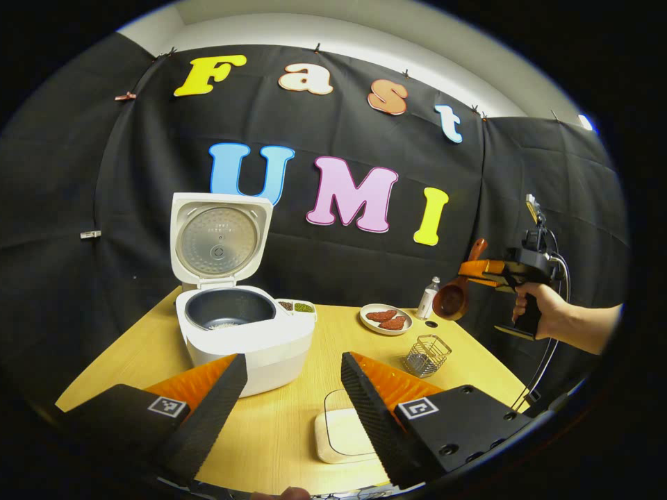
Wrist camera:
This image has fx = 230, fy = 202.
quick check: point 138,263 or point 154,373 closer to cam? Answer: point 154,373
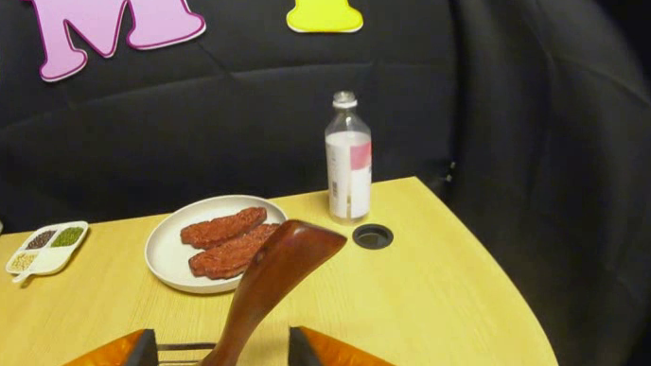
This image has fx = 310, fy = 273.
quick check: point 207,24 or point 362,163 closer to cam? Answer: point 362,163
